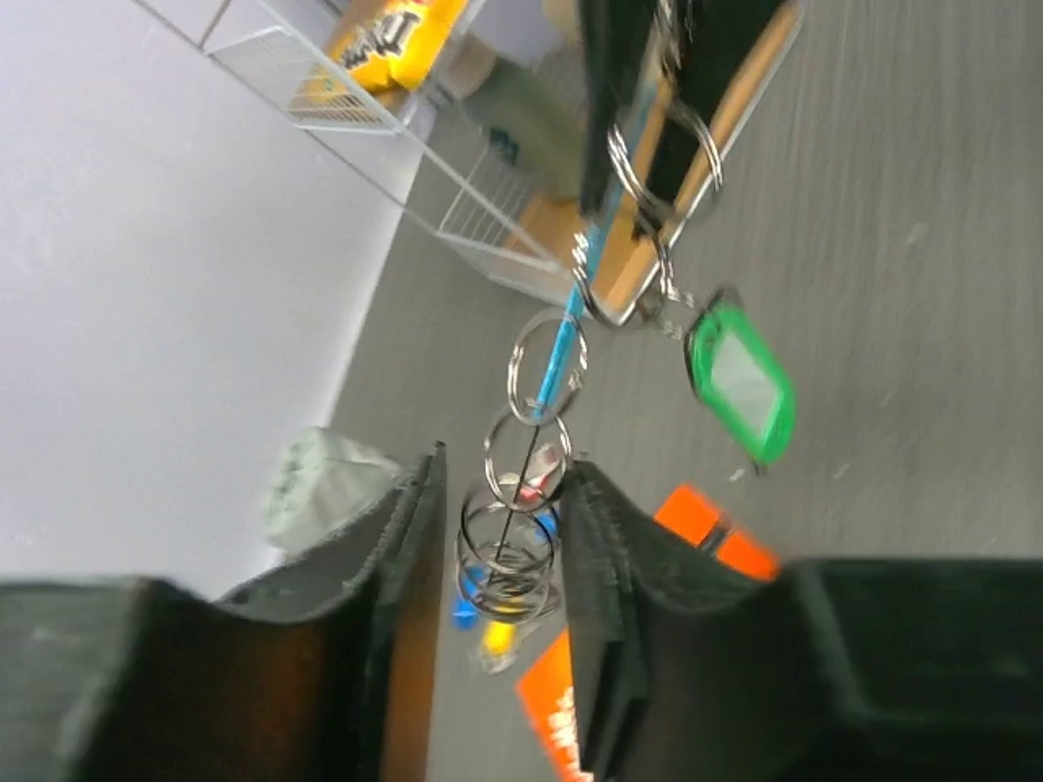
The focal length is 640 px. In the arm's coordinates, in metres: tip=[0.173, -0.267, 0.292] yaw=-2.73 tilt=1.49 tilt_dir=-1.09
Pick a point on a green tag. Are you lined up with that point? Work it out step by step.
Green tag: pixel (740, 382)
Spot straight below the gripper: (849, 655)
Error right in the picture ≈ 0.051 m, ignoring height (the point only appears left of the landing spot because of the viewpoint)
Error up in the picture ≈ 0.015 m
Picture right, in the arm's axes = (cos(yaw), sin(yaw)) = (cos(-2.73), sin(-2.73)) = (-0.916, -0.400)
Picture up, in the arm's axes = (-sin(yaw), cos(yaw)) = (0.400, -0.916)
Move = error right × picture right + error up × picture up = 0.051 × (-0.916, -0.400) + 0.015 × (0.400, -0.916) = (-0.041, -0.034) m
Target = tip + move = (0.173, -0.267) + (-0.041, -0.034) = (0.132, -0.301) m
Length of the move = √((-0.041)² + (-0.034)²) = 0.053 m
Lined up (within 0.02 m)? 0.053 ≥ 0.02, so no
